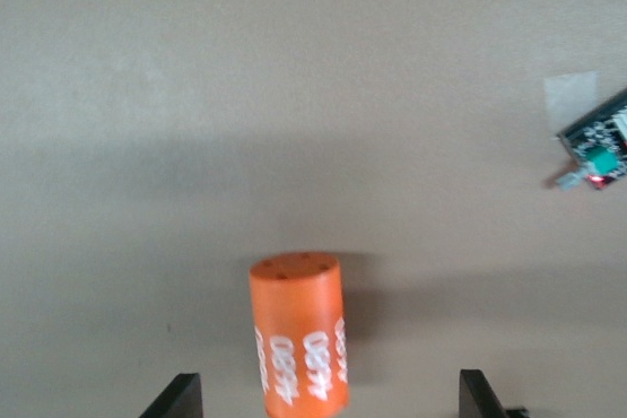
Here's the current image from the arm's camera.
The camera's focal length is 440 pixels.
1. How far are the fingers' ends from the orange cylinder @ <297, 310>?
Around 5.0 centimetres to the orange cylinder @ <297, 310>.
